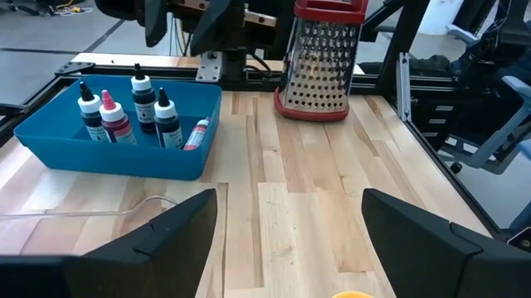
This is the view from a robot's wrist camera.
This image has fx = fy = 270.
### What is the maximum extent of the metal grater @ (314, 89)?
about 17.4 cm

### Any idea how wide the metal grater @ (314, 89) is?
about 12.3 cm

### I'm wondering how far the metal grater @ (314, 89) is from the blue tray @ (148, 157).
about 30.8 cm

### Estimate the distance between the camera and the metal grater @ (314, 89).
about 49.8 cm

